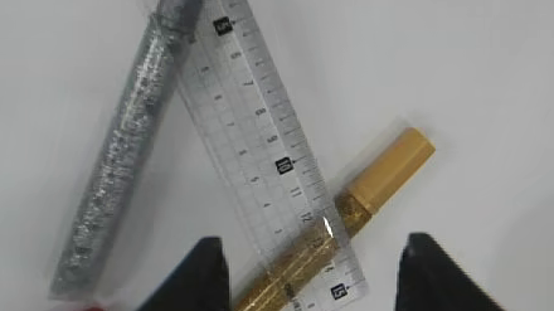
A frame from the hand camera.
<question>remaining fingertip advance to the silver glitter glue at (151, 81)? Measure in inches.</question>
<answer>around 3.5in</answer>
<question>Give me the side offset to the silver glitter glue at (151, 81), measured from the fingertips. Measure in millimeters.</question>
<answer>50mm left</answer>
